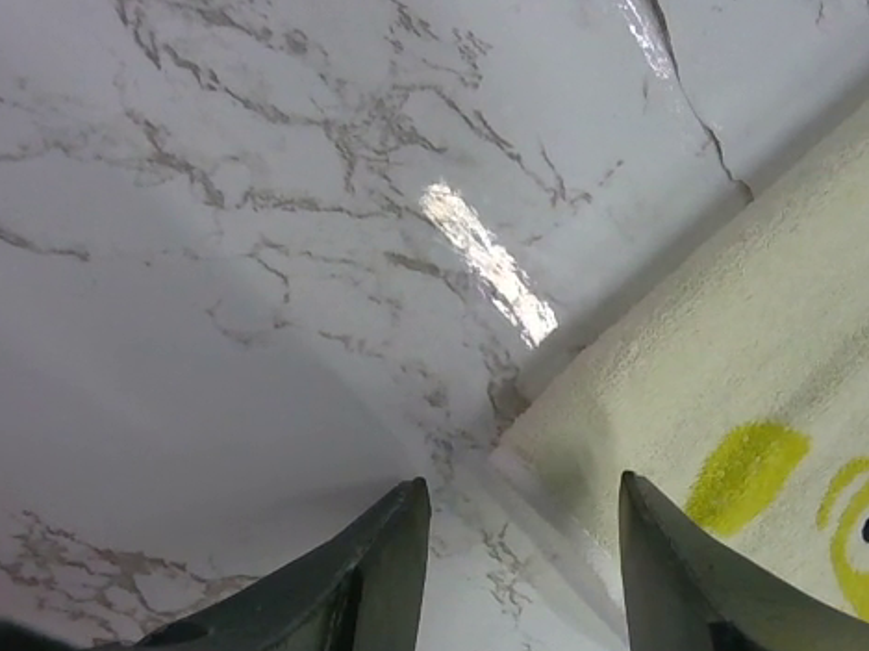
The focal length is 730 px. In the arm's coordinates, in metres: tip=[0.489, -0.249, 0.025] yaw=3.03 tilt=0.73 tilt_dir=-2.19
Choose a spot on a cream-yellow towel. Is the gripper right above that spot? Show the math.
Cream-yellow towel: pixel (864, 386)
Where the gripper would land: (499, 472)
Gap right in the picture ≈ 0.102 m
Gap up in the picture ≈ 0.010 m
Picture right, in the arm's axes = (cos(yaw), sin(yaw)) = (cos(3.03), sin(3.03)) = (-0.994, 0.111)
Picture up, in the arm's axes = (-sin(yaw), cos(yaw)) = (-0.111, -0.994)
Move = gap right · picture right + gap up · picture up = 0.102 · (-0.994, 0.111) + 0.010 · (-0.111, -0.994) = (-0.102, 0.001) m
Target = tip + move = (0.489, -0.249) + (-0.102, 0.001) = (0.387, -0.248) m
Distance to move = √((-0.102)² + 0.001²) = 0.102 m
Lined up (within 0.02 m)? 0.102 ≥ 0.02, so no
